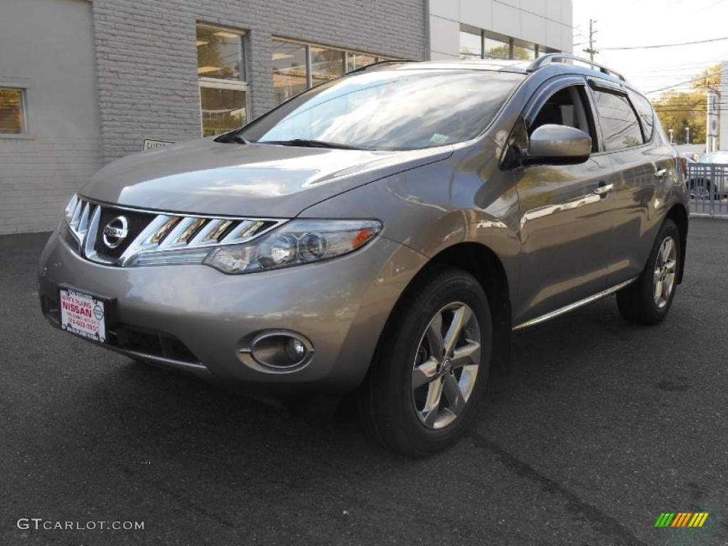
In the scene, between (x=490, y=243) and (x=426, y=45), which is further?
(x=426, y=45)

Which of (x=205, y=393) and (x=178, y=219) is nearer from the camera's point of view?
(x=178, y=219)

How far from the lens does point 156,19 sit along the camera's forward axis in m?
10.3

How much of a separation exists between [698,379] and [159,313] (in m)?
2.93

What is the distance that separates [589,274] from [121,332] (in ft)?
7.82

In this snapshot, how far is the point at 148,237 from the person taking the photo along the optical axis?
2.48m

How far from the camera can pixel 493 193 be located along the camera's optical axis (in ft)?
9.58

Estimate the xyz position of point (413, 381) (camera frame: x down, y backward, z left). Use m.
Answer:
(0.41, -2.64, -0.19)

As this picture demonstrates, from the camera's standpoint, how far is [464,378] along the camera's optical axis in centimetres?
296

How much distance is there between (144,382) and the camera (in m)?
3.55

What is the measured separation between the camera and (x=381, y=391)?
255cm

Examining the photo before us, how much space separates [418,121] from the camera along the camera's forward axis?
3242mm

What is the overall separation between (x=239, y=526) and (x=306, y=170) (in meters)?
1.29

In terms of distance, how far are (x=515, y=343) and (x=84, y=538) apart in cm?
297

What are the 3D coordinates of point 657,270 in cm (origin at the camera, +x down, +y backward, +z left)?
(-2, -470, -198)

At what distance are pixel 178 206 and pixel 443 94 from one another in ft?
5.13

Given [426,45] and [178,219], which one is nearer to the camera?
[178,219]

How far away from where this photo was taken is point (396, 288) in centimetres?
244

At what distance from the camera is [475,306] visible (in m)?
2.88

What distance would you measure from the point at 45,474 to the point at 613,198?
9.98 feet

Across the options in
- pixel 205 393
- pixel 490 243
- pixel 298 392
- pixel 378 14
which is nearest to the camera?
pixel 298 392

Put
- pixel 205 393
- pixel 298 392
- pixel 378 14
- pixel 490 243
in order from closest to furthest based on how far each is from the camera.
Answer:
1. pixel 298 392
2. pixel 490 243
3. pixel 205 393
4. pixel 378 14

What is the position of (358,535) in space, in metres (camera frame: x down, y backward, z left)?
(0.85, -2.25, 0.02)
